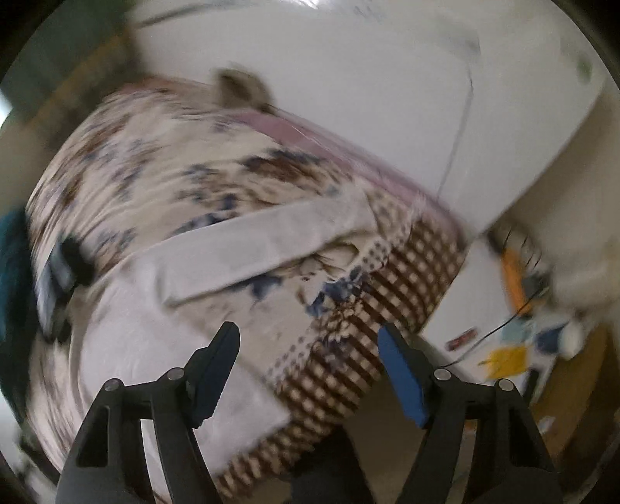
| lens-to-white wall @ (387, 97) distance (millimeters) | 409 |
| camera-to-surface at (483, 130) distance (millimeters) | 309 |
